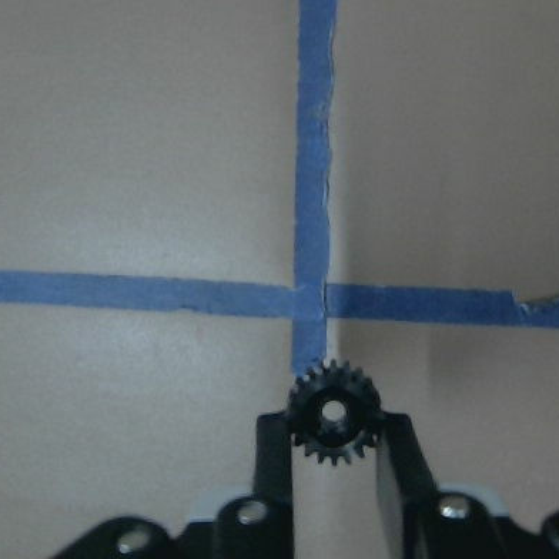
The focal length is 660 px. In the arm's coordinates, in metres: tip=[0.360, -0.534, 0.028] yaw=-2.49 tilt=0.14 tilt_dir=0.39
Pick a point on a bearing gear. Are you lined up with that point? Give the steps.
Bearing gear: pixel (328, 418)
Spot straight below the gripper: (332, 455)
Error right in the picture ≈ -0.001 m
Error up in the picture ≈ 0.010 m
Picture right, in the arm's axes = (cos(yaw), sin(yaw)) = (cos(-2.49), sin(-2.49)) = (-0.795, -0.606)
Picture up, in the arm's axes = (-sin(yaw), cos(yaw)) = (0.606, -0.795)
Move = error right × picture right + error up × picture up = -0.001 × (-0.795, -0.606) + 0.010 × (0.606, -0.795) = (0.007, -0.007) m
Goal = tip + move = (0.360, -0.534) + (0.007, -0.007) = (0.367, -0.541) m
Distance to move = √(0.007² + (-0.007)²) = 0.010 m
Lined up (within 0.02 m)? 0.010 < 0.02, so yes
